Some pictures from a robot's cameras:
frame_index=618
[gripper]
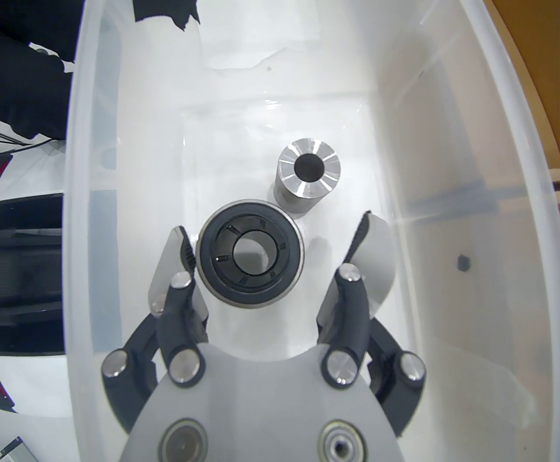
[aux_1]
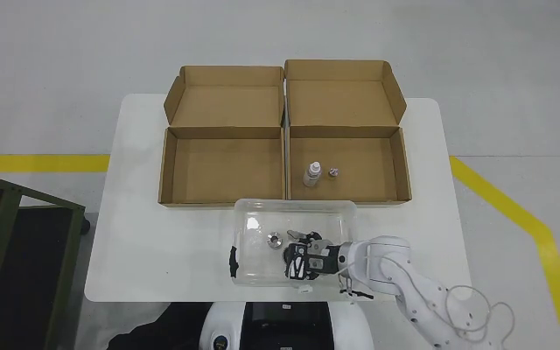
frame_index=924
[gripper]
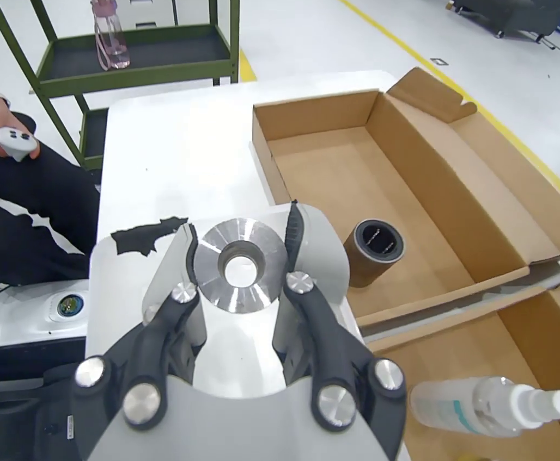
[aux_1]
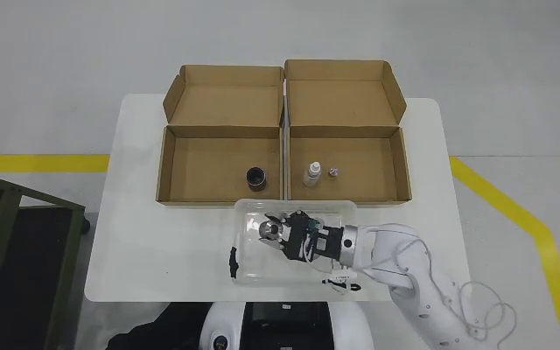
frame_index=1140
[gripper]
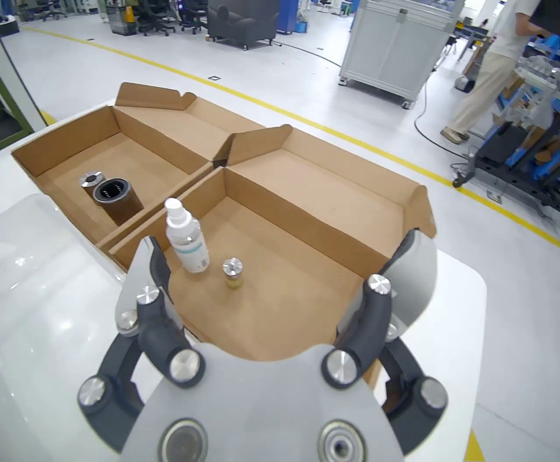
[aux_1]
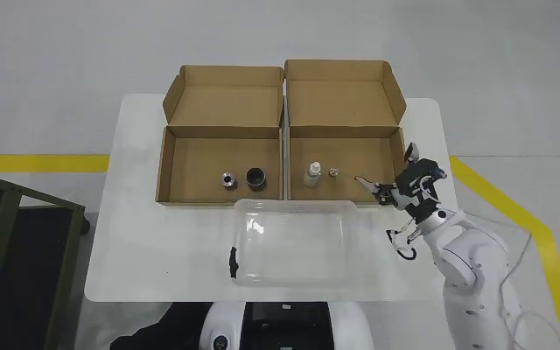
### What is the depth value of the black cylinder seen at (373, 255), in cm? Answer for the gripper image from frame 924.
25.9 centimetres

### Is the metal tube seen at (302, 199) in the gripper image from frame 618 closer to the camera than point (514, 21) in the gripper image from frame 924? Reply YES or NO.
YES

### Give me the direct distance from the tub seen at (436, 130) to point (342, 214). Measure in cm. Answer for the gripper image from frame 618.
8.4 centimetres

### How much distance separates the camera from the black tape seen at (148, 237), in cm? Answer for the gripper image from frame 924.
21.7 centimetres

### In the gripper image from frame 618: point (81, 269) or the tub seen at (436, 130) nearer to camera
Point (81, 269)

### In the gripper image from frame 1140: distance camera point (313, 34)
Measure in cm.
378.3 centimetres

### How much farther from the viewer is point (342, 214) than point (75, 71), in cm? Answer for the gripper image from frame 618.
9.3 centimetres

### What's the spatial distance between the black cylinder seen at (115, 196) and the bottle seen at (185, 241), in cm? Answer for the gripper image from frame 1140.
14.9 centimetres

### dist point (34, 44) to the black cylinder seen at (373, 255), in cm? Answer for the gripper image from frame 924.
273.9 centimetres

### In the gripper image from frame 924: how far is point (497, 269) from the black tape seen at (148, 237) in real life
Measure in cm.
36.6 centimetres

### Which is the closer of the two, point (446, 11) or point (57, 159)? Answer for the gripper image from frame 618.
Point (446, 11)

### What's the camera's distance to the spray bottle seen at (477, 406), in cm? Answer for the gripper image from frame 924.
17.9 centimetres

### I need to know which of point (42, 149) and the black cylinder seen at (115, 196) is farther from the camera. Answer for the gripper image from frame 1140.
Point (42, 149)

